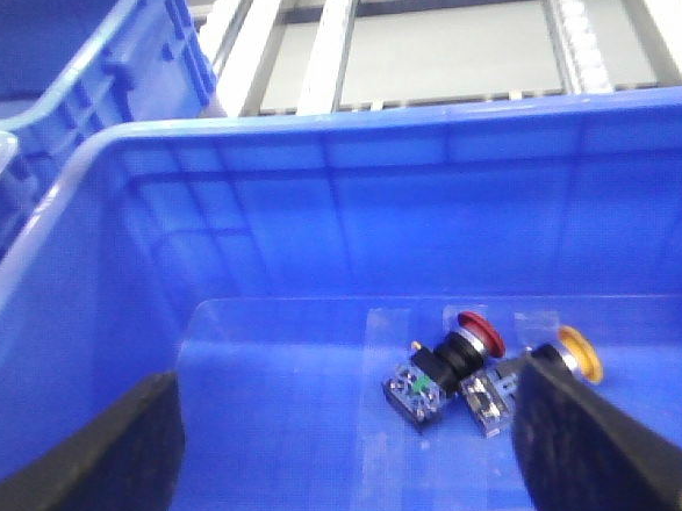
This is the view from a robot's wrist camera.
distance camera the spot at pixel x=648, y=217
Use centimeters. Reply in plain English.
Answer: The distance between the lens and the spot at pixel x=648, y=217 is 34.8 centimeters.
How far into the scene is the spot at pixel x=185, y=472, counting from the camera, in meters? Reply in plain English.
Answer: Along the camera's viewing axis, the spot at pixel x=185, y=472 is 0.365 meters out.
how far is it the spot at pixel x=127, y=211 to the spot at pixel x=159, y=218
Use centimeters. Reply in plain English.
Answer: The Euclidean distance from the spot at pixel x=127, y=211 to the spot at pixel x=159, y=218 measures 2.7 centimeters.
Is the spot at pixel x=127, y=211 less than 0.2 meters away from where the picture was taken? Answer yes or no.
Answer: No
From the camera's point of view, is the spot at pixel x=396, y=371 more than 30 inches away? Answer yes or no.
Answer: No
